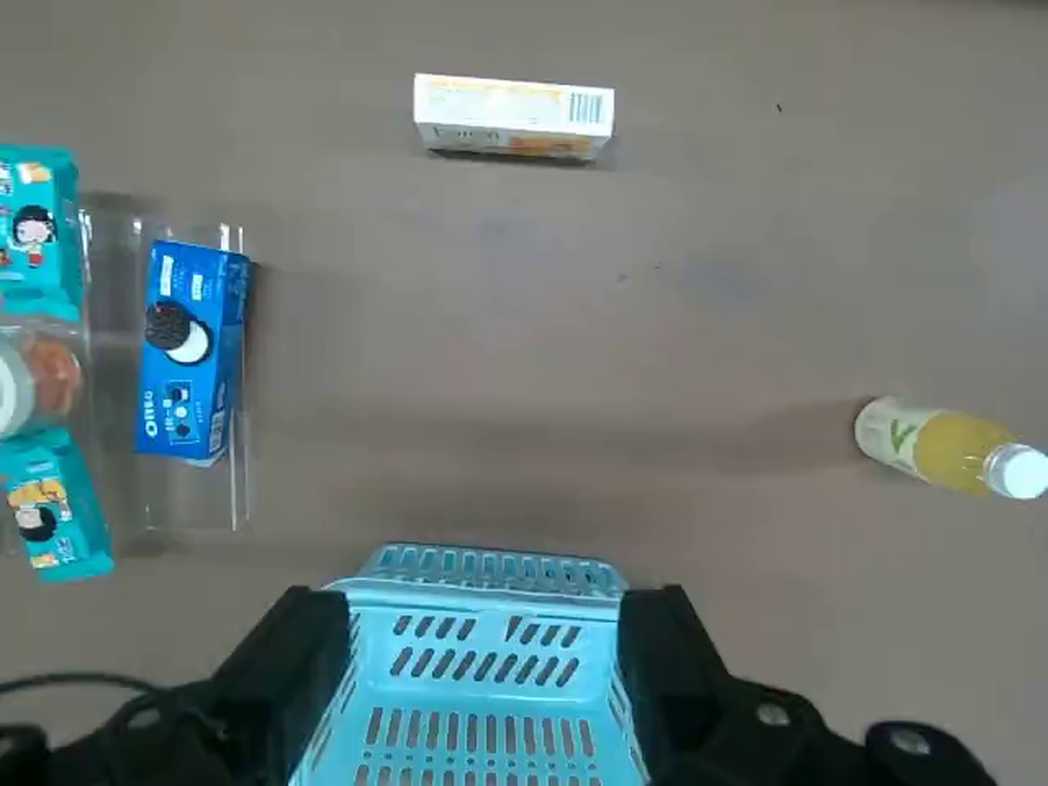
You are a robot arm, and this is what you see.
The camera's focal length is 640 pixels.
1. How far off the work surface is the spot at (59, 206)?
Its height is 4.7 inches.
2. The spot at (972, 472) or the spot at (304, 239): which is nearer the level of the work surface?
The spot at (304, 239) is lower.
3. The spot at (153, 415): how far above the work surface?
Its height is 3.3 inches.
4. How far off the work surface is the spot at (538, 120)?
Its height is 3.6 inches.
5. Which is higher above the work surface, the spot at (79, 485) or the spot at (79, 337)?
It's the spot at (79, 485).
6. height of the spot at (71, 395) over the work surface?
It's 4.5 inches up.
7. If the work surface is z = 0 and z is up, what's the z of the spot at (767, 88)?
Its height is 0.0 inches.
